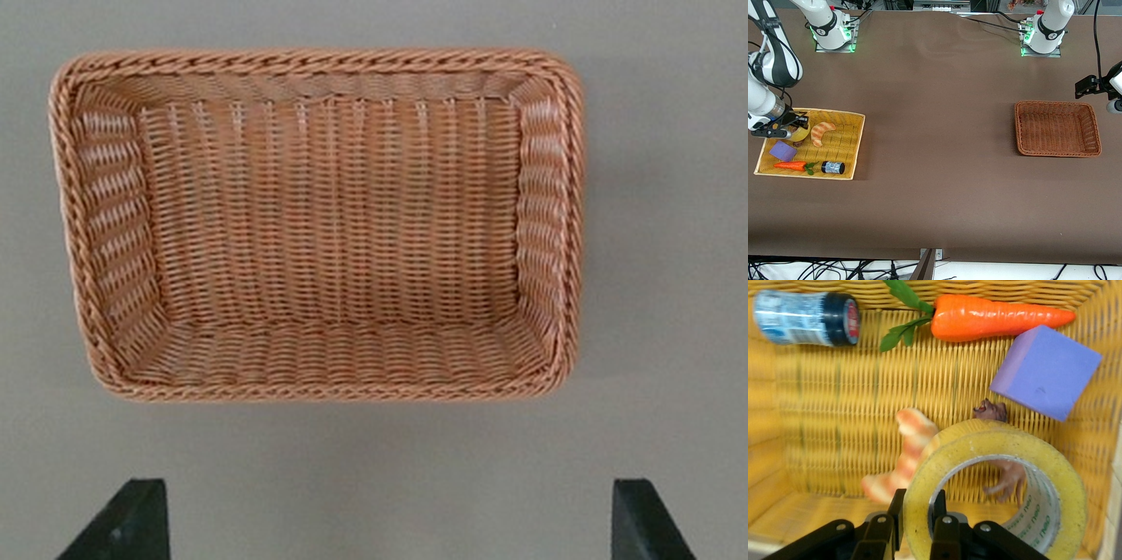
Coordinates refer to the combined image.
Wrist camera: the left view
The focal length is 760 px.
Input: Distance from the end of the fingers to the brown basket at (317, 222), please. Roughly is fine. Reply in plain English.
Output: The brown basket at (317, 222) sits 16 inches from the gripper's fingertips.
